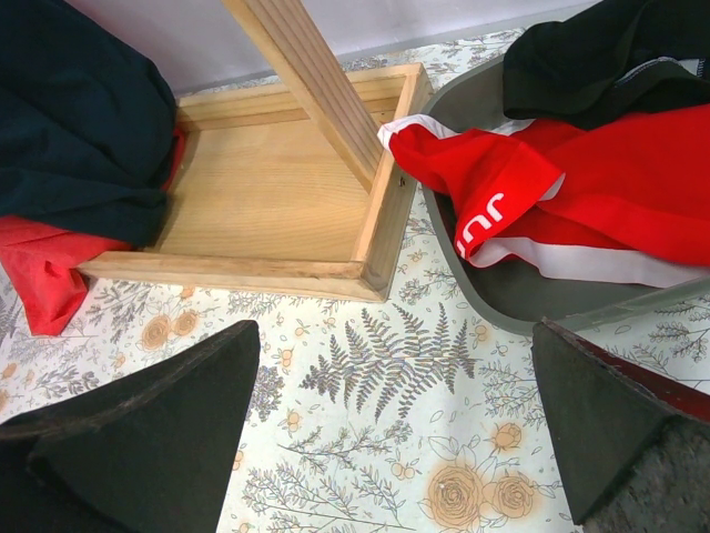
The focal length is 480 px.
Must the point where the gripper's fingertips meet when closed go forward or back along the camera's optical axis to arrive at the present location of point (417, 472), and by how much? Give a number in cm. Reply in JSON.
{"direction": "forward", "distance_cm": 20.6}

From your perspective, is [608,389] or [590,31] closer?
[608,389]

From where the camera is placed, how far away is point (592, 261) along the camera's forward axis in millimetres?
353

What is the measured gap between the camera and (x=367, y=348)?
0.420 metres

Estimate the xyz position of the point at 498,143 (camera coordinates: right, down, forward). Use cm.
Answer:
(9.8, -8.3, 32.0)

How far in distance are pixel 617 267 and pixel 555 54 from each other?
0.631ft

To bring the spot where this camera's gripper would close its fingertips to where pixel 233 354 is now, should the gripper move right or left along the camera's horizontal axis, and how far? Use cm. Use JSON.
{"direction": "left", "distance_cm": 4.4}

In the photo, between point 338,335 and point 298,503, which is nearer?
point 298,503

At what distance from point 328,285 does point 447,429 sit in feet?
0.507

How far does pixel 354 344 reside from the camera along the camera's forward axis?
1.400ft

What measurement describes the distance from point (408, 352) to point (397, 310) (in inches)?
1.61

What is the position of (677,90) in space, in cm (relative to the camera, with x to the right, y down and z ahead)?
(24.7, -13.5, 34.8)

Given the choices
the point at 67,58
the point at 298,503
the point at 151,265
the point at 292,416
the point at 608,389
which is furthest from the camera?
the point at 67,58

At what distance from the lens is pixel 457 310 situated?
39.7 cm

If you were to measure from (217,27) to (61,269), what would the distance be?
1.207ft

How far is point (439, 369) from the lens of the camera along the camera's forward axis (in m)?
0.382

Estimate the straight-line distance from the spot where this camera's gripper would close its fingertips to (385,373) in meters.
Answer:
0.263

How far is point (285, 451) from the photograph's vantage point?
0.412 m

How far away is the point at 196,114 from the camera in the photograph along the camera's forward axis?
2.103 ft

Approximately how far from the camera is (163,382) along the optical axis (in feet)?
0.314

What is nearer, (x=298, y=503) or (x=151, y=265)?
(x=298, y=503)

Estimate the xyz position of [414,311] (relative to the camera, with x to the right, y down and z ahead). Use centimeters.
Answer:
(5.2, 3.9, 41.5)

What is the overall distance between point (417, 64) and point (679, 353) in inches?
13.59

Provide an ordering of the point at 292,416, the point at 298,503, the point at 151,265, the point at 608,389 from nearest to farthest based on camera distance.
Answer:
the point at 608,389, the point at 298,503, the point at 292,416, the point at 151,265

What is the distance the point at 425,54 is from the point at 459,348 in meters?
0.355

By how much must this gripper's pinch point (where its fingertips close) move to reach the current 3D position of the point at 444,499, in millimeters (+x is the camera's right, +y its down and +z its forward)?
(52, 148, 190)

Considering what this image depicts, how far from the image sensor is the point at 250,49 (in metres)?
0.687
